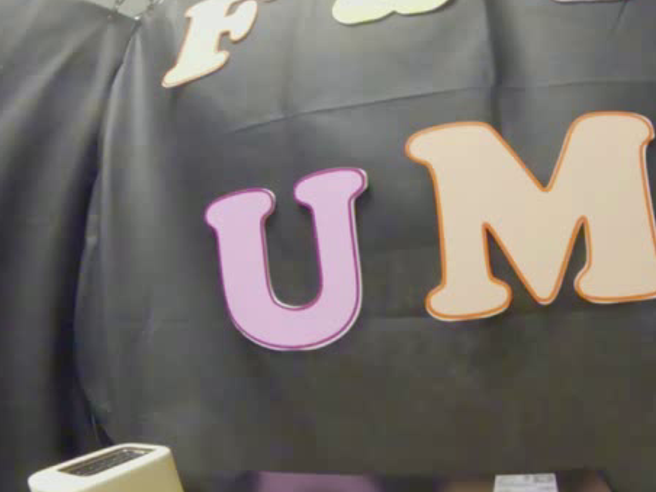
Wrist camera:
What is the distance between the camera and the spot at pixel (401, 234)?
Its depth is about 65.8cm.
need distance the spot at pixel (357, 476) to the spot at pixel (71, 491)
Best guess: 35.4cm.
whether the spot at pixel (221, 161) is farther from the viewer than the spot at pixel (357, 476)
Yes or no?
yes
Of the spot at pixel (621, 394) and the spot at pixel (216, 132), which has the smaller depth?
The spot at pixel (621, 394), I think.
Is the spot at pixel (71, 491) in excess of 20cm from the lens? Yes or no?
yes
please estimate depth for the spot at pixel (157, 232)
About 86.5cm.
